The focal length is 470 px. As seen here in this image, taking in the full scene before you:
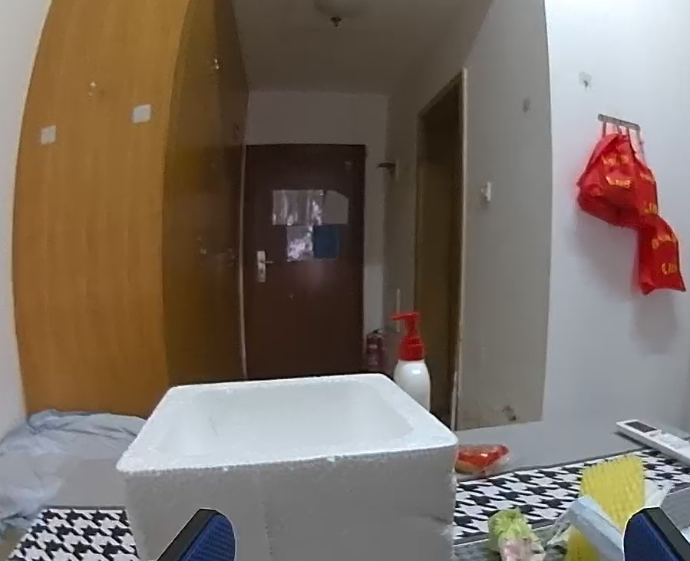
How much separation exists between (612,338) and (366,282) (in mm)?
2689

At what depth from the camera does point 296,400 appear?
379mm

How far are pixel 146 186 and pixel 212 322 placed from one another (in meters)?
1.126

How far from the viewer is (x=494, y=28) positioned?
189.4 centimetres

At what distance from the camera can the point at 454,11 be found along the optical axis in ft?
7.928

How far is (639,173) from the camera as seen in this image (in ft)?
4.566

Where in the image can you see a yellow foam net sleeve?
(614, 484)

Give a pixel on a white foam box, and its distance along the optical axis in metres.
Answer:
(302, 523), 0.211 metres

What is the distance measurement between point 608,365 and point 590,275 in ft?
1.142

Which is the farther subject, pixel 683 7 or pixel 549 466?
pixel 683 7

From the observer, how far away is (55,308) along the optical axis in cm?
138.5

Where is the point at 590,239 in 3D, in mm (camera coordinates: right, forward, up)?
(841, 1490, 173)

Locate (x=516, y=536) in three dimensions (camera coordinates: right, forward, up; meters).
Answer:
(0.139, 0.332, -0.211)

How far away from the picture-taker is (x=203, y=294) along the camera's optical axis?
2.199 metres

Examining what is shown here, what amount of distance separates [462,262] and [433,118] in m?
1.100

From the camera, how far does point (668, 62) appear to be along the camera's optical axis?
1529 millimetres

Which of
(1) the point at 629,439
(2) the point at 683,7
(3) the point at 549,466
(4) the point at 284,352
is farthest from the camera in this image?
(4) the point at 284,352

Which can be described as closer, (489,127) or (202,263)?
(489,127)

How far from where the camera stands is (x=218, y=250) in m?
2.673
